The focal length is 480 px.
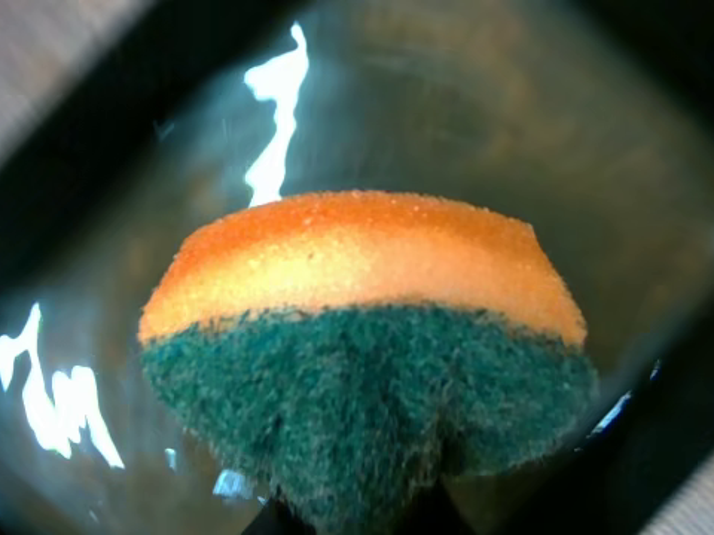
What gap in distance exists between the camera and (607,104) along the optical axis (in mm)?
158

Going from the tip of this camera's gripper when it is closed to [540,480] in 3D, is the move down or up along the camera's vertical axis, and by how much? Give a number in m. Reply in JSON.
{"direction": "down", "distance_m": 0.036}

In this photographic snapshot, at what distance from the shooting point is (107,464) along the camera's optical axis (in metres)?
0.16

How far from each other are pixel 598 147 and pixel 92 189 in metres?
0.17

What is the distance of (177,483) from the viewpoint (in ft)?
0.52

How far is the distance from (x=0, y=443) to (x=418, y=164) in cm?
16.9

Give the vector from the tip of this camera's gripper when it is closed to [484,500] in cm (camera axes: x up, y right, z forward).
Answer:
(-4.2, 4.1, 6.1)

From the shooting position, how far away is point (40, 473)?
162mm

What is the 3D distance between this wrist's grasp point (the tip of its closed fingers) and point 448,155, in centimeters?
10.1

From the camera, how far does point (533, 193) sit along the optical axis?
15.9 centimetres

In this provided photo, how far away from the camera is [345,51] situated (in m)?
0.16

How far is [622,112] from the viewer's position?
158mm

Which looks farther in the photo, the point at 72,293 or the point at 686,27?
the point at 72,293

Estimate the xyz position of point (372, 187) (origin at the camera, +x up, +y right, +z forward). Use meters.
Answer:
(0.026, 0.005, 0.161)

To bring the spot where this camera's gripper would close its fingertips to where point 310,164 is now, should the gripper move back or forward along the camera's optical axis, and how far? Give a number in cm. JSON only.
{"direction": "forward", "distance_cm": 6.6}

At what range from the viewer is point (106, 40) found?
0.17 metres

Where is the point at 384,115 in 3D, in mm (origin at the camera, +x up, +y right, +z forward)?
(51, 9, 161)

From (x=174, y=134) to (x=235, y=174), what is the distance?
25 millimetres

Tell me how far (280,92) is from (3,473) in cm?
15.8

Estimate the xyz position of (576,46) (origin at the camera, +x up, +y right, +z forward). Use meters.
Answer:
(0.074, 0.073, 0.159)

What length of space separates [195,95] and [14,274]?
0.09 m

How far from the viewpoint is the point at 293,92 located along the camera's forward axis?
0.16 meters
